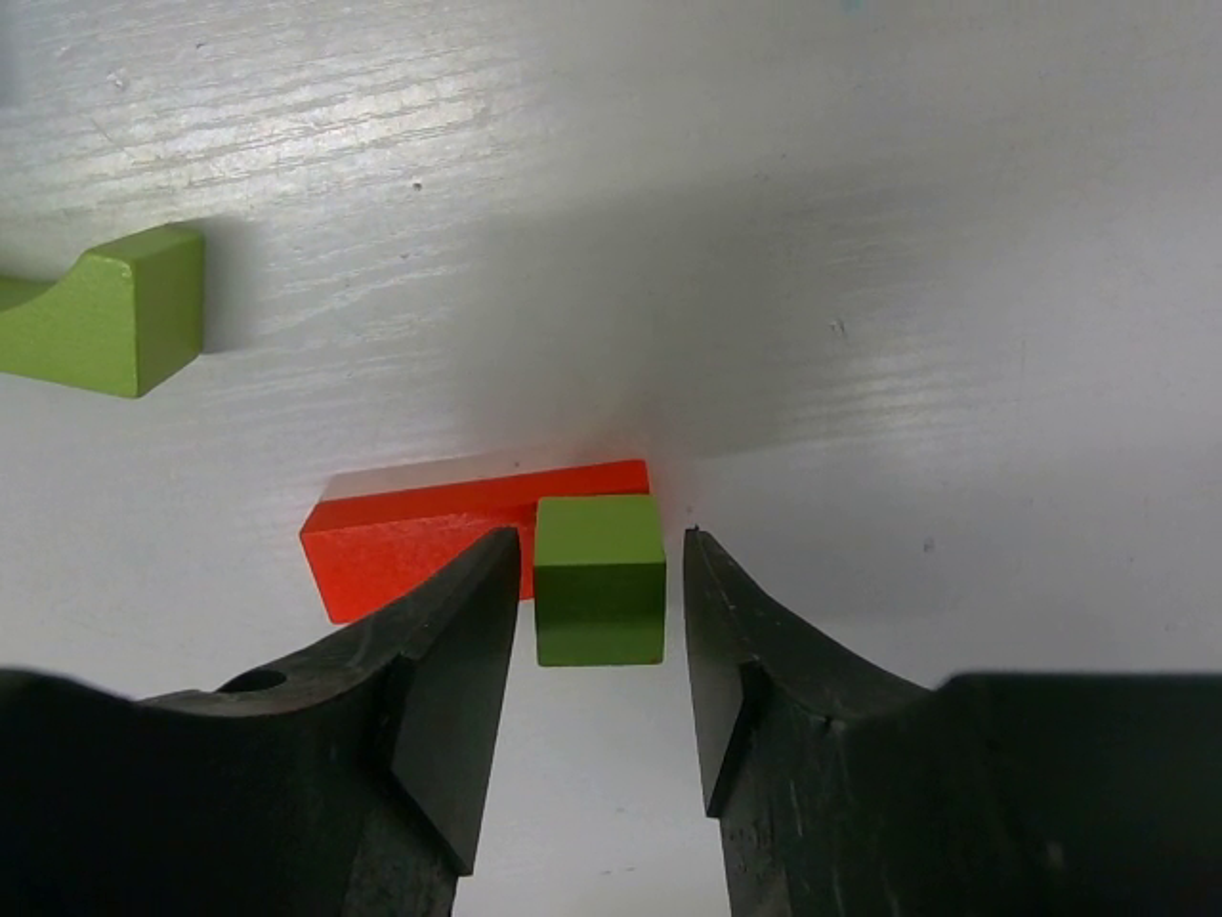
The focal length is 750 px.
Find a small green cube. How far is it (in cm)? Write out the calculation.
Position in the image: (600, 558)
Endpoints: (600, 497), (600, 663)
Size in pixels = 663 - 497 = 166 px
Physical size ~ 3.3 cm
Distance from the camera = focal length * physical size / size in pixels = 750 * 3.3 / 166 = 14.9 cm
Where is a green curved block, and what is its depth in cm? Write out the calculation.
Position in the image: (111, 329)
Endpoints: (102, 245), (102, 390)
Size in pixels = 390 - 245 = 145 px
Physical size ~ 2.5 cm
Distance from the camera = focal length * physical size / size in pixels = 750 * 2.5 / 145 = 12.9 cm
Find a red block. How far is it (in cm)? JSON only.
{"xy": [375, 545], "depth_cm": 16.1}
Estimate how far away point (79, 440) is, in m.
0.160
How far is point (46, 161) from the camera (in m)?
0.136
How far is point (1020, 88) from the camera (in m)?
0.139
